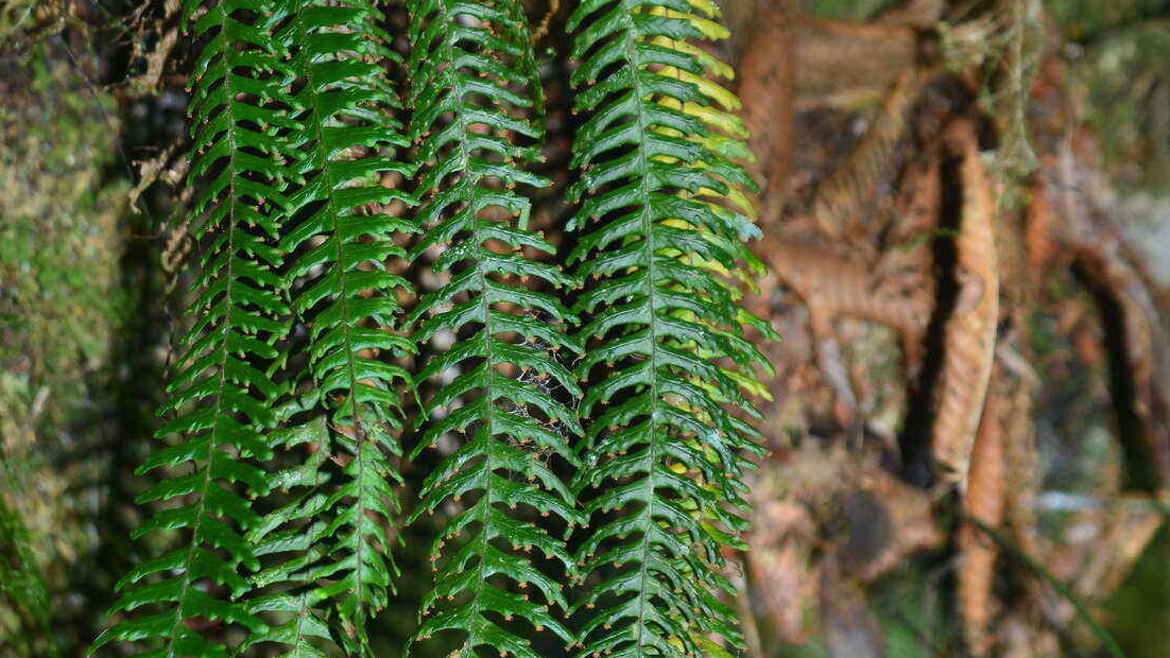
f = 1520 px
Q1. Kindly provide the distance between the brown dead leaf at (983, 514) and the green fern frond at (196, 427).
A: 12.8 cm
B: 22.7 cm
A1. B

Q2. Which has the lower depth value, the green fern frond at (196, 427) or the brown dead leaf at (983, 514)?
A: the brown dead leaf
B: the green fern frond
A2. B

